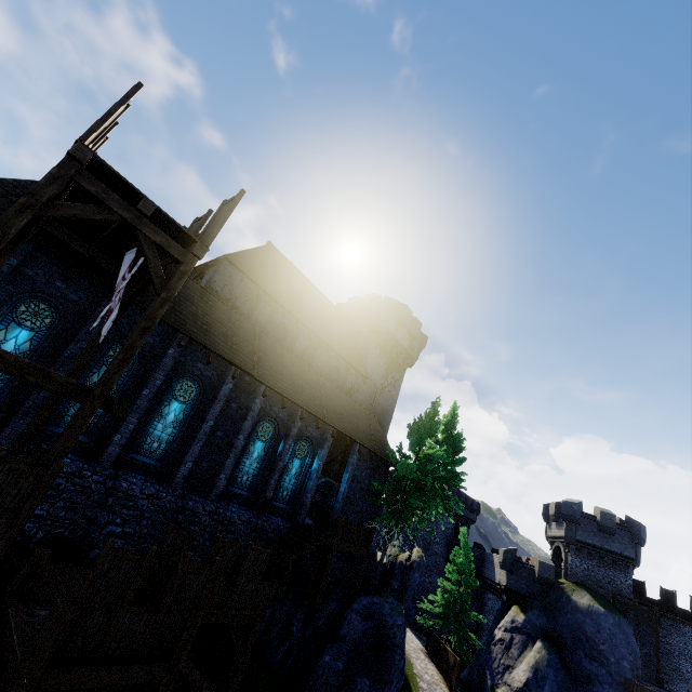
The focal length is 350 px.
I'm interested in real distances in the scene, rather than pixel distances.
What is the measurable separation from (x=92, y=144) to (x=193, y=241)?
10.6ft

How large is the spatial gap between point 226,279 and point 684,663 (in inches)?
1778

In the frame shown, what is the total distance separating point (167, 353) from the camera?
1484 centimetres

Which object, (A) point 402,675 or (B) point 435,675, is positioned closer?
(A) point 402,675

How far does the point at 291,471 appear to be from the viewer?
20.1m

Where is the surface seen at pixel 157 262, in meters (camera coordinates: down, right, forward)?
(-2.04, -4.60, 8.43)

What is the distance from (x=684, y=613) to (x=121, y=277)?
4703cm

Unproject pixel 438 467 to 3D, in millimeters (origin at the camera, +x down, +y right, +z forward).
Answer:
(8256, 6275, 23484)

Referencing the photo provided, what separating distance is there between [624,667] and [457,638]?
37.3 feet

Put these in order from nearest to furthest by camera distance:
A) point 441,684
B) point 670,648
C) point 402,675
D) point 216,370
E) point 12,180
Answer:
point 12,180, point 216,370, point 402,675, point 441,684, point 670,648

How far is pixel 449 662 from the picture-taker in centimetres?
2606

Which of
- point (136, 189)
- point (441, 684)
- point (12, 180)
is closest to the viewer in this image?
point (136, 189)

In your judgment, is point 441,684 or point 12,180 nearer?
point 12,180

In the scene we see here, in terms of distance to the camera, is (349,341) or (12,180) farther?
(349,341)

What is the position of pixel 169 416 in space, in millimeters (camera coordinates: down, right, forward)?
(3113, -7772, 15211)

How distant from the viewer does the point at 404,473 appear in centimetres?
2289

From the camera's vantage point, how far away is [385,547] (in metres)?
21.8

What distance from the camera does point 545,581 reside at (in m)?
30.7

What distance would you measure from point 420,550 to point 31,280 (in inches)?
1101

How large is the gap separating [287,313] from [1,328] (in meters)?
14.7

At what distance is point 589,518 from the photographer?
3250 cm

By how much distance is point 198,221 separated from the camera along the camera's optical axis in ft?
38.1

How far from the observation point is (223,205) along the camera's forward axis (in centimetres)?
1055
